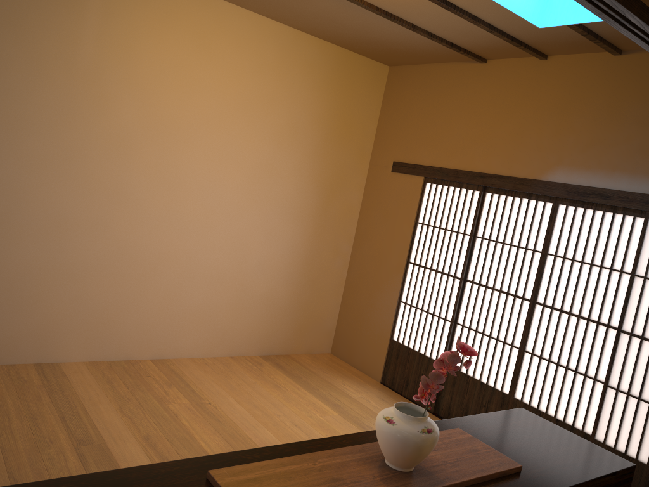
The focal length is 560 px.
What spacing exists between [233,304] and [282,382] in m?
0.85

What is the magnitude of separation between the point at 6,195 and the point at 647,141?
4.37 meters

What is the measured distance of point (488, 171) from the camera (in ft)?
15.3

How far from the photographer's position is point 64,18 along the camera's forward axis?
3943 millimetres

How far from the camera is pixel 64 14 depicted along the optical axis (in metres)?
3.94

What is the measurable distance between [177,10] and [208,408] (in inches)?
120

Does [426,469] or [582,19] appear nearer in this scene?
[426,469]

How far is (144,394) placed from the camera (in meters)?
4.10

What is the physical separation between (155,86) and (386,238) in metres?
2.54

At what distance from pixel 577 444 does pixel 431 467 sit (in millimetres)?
813

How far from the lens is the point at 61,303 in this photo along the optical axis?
14.0 feet

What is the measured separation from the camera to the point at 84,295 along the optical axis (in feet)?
14.3

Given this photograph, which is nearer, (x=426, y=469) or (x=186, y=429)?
(x=426, y=469)

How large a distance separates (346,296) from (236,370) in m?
1.49

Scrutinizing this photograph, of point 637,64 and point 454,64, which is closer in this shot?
point 637,64

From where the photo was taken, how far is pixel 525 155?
4405 millimetres

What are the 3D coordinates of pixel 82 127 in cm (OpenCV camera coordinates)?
(-179, -74, 414)

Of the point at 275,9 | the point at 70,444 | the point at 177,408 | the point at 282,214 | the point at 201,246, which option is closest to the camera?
the point at 70,444

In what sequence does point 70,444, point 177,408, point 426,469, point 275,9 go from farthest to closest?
point 275,9 > point 177,408 > point 70,444 > point 426,469

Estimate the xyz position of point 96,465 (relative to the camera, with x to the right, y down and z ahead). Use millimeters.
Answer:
(-1249, 1307, 3081)

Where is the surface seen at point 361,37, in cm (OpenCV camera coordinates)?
(32, -165, 487)

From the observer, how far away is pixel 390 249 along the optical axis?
5.47m

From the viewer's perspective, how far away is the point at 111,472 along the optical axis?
4.48ft
